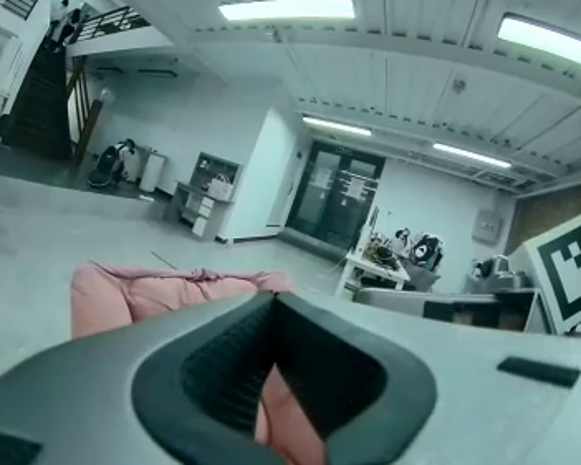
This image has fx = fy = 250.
The seat at [136, 293] closer than 0.2 m to the lens? Answer in JSON.
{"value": false}
Looking at this photo, is the point at [384, 187] farther from the camera than the point at [101, 199]? Answer in JSON.
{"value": true}
What distance is there between the point at [492, 68] and the seat at [136, 293]? In meters, please. Answer in JSON.
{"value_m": 2.85}
Distance of the point at [229, 161] from the lens? In meters, please. Answer in JSON.
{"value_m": 3.83}
Please report the distance between the lens and the point at [227, 93]. In meters, please. Answer in JSON.
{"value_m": 3.78}
